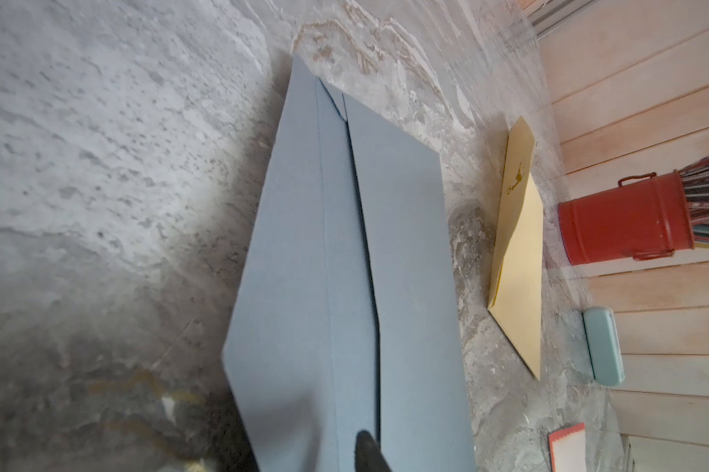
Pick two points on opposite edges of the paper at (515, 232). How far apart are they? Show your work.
Physical size ≈ 21.2 cm
Endpoints: (514, 346), (517, 120)
Apparent size = sqrt((517 - 514)^2 + (346 - 120)^2) = 226 px
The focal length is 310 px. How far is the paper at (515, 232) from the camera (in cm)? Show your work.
Distance = focal length * physical size / apparent size = 310 * 21.2 / 226 = 29.1 cm
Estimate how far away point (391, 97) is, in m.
0.180
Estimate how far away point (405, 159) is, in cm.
17.0
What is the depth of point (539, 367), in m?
0.278
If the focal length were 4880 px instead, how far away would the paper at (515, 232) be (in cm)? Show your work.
Distance = focal length * physical size / apparent size = 4880 * 21.2 / 226 = 457.8 cm
